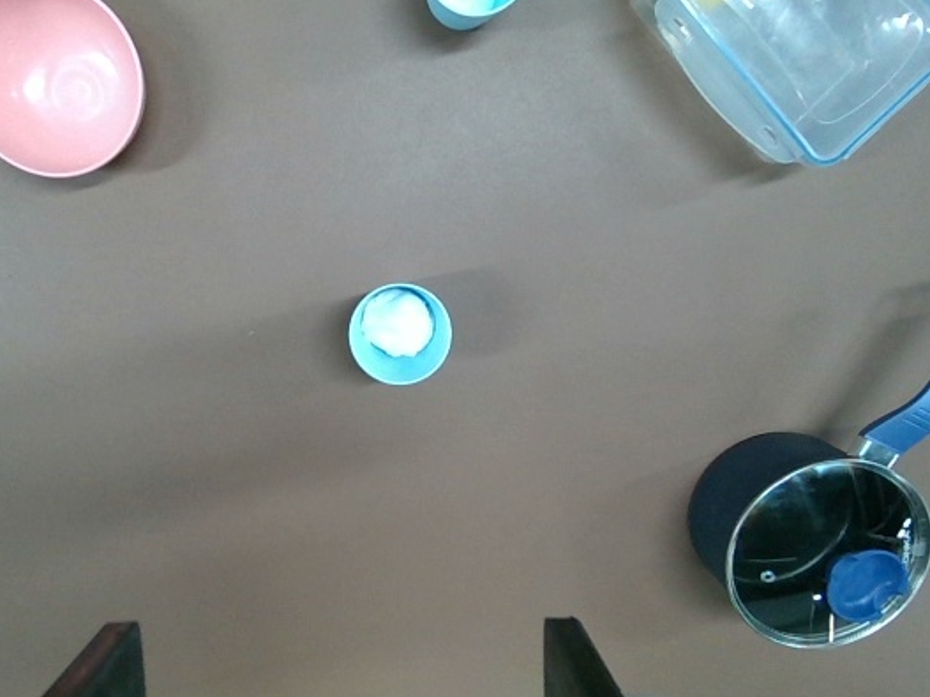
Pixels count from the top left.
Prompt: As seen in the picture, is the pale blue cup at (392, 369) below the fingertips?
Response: No.

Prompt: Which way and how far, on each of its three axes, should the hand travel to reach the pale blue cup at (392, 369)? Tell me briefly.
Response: 1.6 centimeters right, 2.1 centimeters up and 41.6 centimeters forward, gripper frame.

